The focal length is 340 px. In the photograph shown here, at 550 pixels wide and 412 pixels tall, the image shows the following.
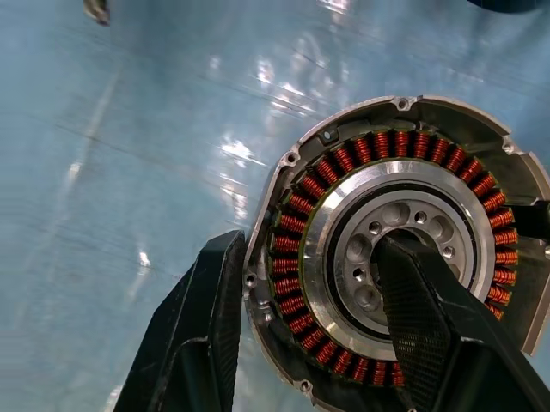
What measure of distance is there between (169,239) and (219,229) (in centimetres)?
2.0

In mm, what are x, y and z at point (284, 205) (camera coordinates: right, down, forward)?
(5, -1, 105)

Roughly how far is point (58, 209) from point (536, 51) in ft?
0.666

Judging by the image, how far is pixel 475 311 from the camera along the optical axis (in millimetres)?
64

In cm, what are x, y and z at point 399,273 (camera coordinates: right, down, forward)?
(3.3, 1.7, 8.7)

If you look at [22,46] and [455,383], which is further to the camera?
[22,46]

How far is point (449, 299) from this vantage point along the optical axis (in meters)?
0.066

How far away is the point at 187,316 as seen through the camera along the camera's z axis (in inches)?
2.54

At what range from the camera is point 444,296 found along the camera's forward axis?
6.7 centimetres

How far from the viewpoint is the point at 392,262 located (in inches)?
3.62

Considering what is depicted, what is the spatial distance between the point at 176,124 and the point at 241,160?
0.029 m

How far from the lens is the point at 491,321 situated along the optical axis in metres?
0.062

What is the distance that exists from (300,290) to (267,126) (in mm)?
65

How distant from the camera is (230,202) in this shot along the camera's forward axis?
5.21 inches

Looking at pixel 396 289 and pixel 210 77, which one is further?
pixel 210 77

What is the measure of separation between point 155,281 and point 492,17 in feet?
0.569

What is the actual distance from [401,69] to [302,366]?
0.389ft

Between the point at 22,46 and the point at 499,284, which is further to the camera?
the point at 22,46

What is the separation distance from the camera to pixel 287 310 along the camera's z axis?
0.104 meters

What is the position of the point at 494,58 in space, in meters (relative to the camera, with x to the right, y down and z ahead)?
(0.093, -0.062, 0.140)

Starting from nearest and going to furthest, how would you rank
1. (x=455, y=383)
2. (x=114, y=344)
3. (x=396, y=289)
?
1. (x=455, y=383)
2. (x=396, y=289)
3. (x=114, y=344)

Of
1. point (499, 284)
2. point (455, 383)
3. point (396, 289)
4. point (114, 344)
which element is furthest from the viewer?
point (114, 344)

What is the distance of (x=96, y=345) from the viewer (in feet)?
0.427
